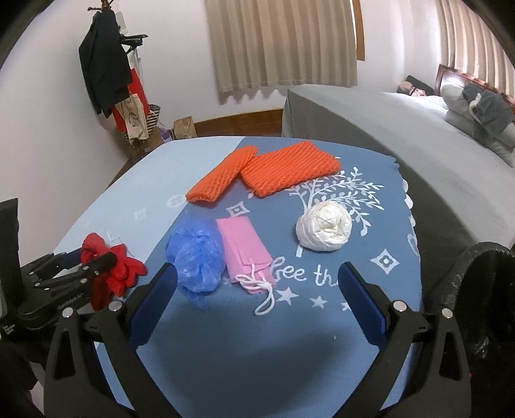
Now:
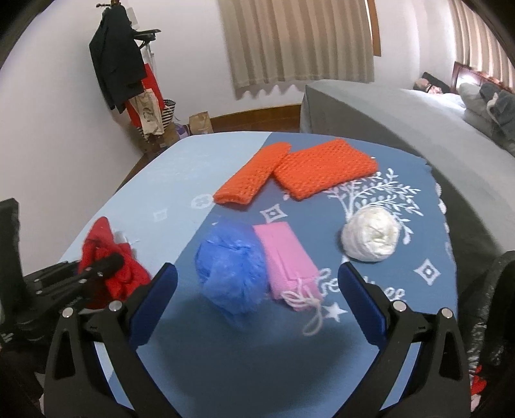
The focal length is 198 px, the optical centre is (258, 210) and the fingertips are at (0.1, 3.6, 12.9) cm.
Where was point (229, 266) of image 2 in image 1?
[190, 252]
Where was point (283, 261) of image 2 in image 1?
[239, 249]
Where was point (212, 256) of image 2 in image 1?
[178, 245]
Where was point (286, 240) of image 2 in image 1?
[244, 231]
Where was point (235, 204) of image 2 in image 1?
[204, 202]
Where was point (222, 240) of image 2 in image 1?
[187, 230]
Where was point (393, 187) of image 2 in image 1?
[356, 184]
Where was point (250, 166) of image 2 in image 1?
[219, 168]
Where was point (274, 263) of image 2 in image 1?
[231, 250]
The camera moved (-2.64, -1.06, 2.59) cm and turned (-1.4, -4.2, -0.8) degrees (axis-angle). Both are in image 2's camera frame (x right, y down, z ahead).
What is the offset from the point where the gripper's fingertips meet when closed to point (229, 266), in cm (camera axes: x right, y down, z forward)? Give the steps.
Match in image 1: (190, 252)
Lens distortion: too large to triangulate
Depth ≈ 14.3 cm
Right of the camera ≈ -2.2 cm
Down from the camera ≈ 4.2 cm
Offset = (right, down, depth) - fingertips = (-2.2, 4.2, 14.3) - (0.1, 3.6, 12.9) = (-2.3, 0.6, 1.4) cm
Between the fingers? maybe
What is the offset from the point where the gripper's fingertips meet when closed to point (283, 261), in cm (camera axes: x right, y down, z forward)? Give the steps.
Match in image 1: (239, 249)
Lens distortion: small
Without the rotation = (239, 249) rotated by (1.4, 4.2, 0.8) degrees = (253, 244)
Shift in x = 253 - 283 = -30 px
Pixels from centre = 253 - 258 = -5 px
Depth = (focal length * move right - pixels from centre * move ahead) / shift = (198 * (-2.64) - (-5) * 2.59) / (-30) = (-522.72 - (-12.95)) / (-30) = -509.77 / (-30) = 17.0 cm
Right of the camera = (x - centre x) * depth / focal length = (283 - 258) * 17.0 / 198 = 2.1 cm
Down from the camera = (y - centre y) * depth / focal length = (261 - 210) * 17.0 / 198 = 4.4 cm
Offset = (right, down, depth) - fingertips = (2.1, 4.4, 17.0) - (0.1, 3.6, 12.9) = (2.0, 0.8, 4.1) cm
Between the fingers? no
